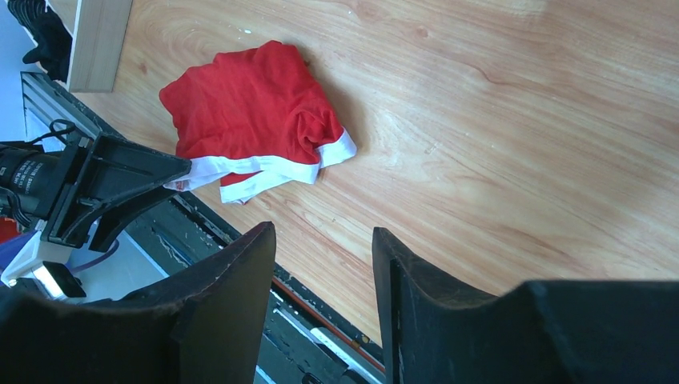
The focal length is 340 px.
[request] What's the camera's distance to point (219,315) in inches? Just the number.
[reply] 3.2
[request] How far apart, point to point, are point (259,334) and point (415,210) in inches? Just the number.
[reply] 7.2
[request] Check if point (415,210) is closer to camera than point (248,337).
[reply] No.
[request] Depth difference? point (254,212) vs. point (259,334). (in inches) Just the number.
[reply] 10.3
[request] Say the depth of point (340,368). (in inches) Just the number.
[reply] 14.1
